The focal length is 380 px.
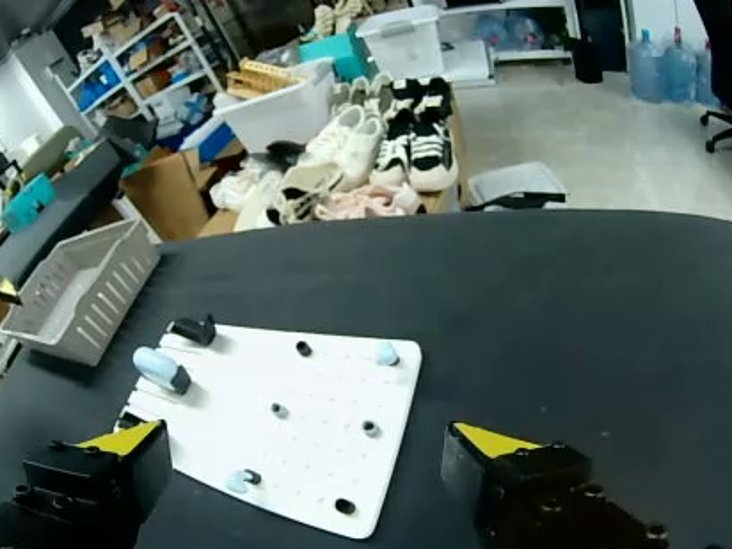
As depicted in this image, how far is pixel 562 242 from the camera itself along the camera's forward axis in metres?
0.33

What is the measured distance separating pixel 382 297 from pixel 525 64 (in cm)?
312.6

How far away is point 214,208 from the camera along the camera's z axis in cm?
169.8

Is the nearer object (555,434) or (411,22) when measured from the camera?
(555,434)

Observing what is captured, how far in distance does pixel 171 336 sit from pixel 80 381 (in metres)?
0.19

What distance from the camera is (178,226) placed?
1.59 metres

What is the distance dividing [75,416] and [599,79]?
3.18 meters

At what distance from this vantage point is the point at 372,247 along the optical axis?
0.41 meters

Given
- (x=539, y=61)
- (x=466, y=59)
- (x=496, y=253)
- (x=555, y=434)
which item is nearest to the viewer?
(x=555, y=434)

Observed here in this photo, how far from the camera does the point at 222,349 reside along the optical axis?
35.4cm

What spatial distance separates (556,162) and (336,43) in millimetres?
1166

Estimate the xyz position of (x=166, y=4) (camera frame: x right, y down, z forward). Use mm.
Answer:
(-1658, -2486, 2361)

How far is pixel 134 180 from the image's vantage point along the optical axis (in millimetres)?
1482

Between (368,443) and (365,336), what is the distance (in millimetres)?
102

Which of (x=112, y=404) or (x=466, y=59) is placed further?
(x=466, y=59)

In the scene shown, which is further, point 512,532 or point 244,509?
point 244,509

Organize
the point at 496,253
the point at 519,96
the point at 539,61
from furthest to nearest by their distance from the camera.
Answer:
the point at 539,61 → the point at 519,96 → the point at 496,253

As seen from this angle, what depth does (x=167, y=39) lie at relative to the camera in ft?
9.12

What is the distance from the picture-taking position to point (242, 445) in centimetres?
27.4

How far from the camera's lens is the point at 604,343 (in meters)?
0.25

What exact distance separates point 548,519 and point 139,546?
349 millimetres

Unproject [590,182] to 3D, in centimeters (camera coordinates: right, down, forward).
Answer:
(105.6, -42.8, 148.1)

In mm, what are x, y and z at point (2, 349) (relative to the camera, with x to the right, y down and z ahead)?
(-3098, 627, 2045)
